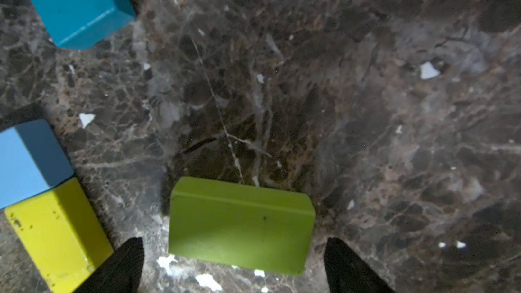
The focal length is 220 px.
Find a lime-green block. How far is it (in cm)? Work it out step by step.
Location: (241, 223)
Edges: (170, 215), (311, 236)
Span in the image = √((311 − 170)² + (236 − 215)²) = 143 px
Physical span ≈ 5.9 cm
Distance = focal length × physical span / span in the image = 220 × 5.9 / 143 = 9.1 cm
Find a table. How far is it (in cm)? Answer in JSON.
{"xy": [395, 90], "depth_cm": 9.0}
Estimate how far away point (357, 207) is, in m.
0.102
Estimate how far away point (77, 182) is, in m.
0.107
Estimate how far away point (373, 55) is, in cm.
8.8
